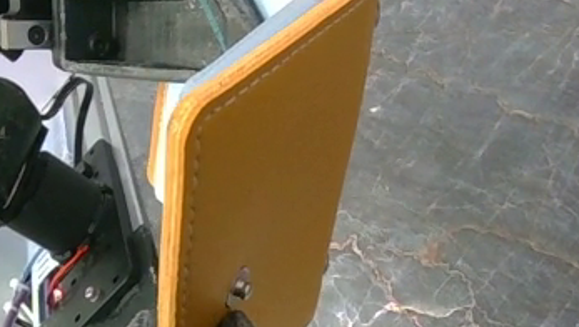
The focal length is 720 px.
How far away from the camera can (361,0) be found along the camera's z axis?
0.443 ft

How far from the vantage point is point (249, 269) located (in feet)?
0.434

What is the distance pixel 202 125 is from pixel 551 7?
0.945 feet

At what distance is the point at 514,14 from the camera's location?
1.195 feet

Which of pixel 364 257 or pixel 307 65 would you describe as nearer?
pixel 307 65

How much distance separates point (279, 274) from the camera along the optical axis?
147 mm

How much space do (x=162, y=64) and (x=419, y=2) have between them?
0.807 feet

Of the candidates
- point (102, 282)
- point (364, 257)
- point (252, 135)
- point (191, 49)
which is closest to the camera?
point (252, 135)

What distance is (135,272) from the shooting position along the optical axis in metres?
0.456

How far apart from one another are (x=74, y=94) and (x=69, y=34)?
562 mm

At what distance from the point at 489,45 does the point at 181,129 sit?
11.50 inches

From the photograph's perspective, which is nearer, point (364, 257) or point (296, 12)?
point (296, 12)

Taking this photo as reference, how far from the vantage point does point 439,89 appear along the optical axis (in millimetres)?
369

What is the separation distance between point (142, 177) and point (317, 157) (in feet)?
1.362

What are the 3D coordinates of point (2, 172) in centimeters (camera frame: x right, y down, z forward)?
(-18.7, 0.5, 45.2)

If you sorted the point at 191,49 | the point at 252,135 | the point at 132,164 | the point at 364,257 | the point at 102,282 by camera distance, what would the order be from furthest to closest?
the point at 132,164, the point at 102,282, the point at 364,257, the point at 191,49, the point at 252,135

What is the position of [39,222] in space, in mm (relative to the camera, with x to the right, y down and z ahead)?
(-177, 41, 490)

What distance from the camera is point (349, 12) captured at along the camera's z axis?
132mm

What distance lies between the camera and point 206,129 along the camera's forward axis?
10.1cm

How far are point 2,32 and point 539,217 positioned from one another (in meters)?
0.205

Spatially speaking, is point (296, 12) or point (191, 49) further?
point (191, 49)

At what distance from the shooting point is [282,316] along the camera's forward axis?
15.9 centimetres

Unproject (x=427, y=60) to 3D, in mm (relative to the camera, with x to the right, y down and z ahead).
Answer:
(69, -51, 388)
